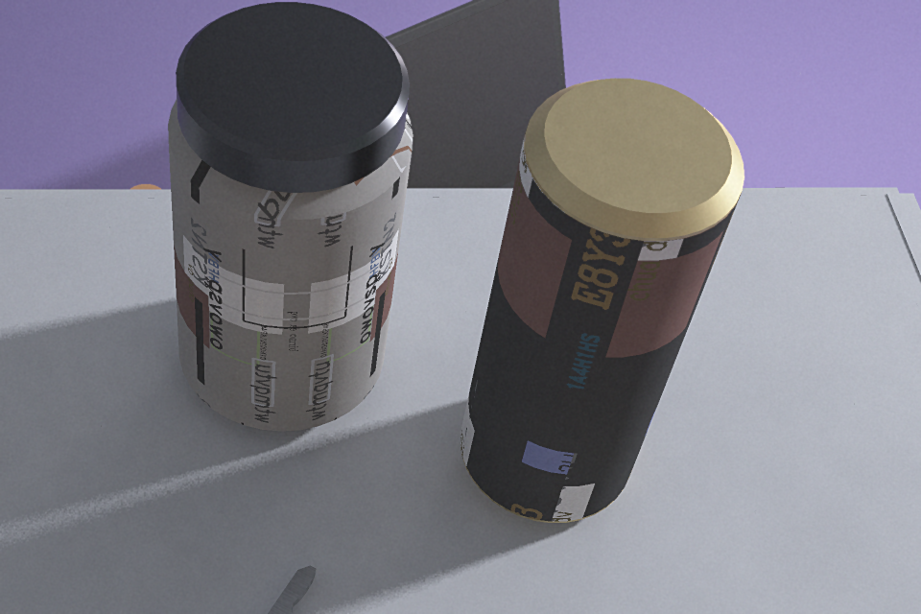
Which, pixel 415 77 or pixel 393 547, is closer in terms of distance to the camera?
pixel 393 547

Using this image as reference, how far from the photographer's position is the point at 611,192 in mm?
327

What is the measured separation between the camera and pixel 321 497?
1.386ft

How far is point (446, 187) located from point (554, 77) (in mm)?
143

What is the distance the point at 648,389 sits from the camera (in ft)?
1.244

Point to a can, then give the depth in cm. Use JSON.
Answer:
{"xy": [594, 292], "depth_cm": 34.1}

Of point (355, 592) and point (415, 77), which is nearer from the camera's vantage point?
point (355, 592)

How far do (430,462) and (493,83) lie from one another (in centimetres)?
84.7

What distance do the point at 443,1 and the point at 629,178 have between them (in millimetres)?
1194

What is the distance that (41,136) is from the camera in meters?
1.299

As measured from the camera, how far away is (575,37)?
1477mm

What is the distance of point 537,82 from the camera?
4.197 feet

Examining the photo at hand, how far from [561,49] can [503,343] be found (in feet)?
3.084

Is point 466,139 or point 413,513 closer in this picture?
point 413,513

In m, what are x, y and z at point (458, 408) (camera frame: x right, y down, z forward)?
(-0.001, 0.032, 0.449)

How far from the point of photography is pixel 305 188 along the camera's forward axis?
35.2cm

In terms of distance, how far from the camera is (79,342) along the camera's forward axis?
0.447m

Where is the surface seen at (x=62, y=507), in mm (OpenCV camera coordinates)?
(-113, 57, 410)
